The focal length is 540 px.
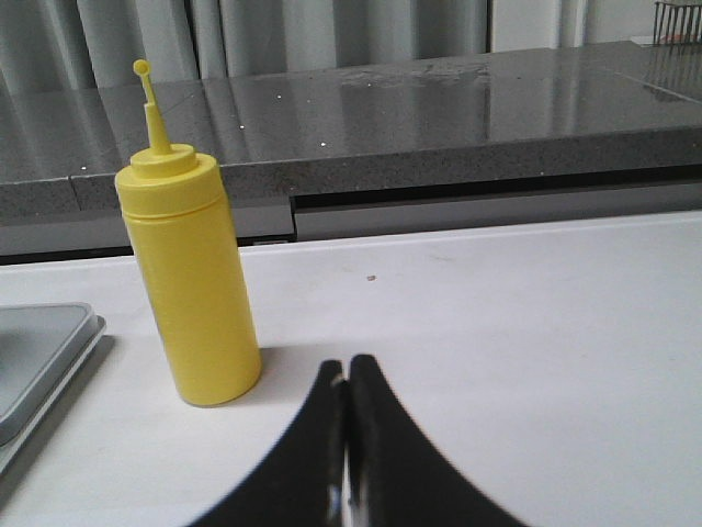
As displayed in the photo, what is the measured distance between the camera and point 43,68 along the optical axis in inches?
42.52

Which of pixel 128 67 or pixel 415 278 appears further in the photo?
pixel 128 67

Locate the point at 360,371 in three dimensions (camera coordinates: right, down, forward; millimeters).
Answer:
(1, 24, 107)

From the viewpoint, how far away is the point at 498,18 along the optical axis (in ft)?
3.424

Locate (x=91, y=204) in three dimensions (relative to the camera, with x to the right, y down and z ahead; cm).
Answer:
(-27.6, -4.9, 56.8)

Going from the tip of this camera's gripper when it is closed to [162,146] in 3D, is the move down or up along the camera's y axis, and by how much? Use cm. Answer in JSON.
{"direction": "up", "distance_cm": 9.3}

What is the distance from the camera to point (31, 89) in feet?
3.556

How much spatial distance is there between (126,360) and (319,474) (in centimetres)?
39.8

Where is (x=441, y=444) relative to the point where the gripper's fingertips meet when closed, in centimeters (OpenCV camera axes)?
(5.1, 8.4, 20.6)

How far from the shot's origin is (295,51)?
107.9 centimetres

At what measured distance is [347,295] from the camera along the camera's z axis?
18.97 inches

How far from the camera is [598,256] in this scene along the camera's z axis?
50.2 cm

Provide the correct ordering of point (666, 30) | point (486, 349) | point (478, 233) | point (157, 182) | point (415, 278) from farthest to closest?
point (666, 30) → point (478, 233) → point (415, 278) → point (486, 349) → point (157, 182)

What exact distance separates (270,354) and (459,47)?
86.3cm

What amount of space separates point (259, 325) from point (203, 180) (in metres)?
0.176

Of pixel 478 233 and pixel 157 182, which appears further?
pixel 478 233

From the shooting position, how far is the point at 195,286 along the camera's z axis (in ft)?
1.076

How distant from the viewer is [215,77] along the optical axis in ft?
3.483

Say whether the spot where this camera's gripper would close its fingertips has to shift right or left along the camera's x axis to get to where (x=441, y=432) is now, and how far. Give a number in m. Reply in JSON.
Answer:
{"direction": "right", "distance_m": 0.052}

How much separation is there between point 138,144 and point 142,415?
385 mm

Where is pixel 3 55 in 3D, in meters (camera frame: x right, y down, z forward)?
(-0.674, -0.376, 1.037)

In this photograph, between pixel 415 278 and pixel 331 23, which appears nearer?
pixel 415 278

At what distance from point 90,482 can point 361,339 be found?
202 mm

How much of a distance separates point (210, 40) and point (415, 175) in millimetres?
674

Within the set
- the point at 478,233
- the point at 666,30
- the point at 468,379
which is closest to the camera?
the point at 468,379

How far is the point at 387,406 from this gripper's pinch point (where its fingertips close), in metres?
0.027

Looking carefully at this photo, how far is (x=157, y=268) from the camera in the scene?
32.0 cm
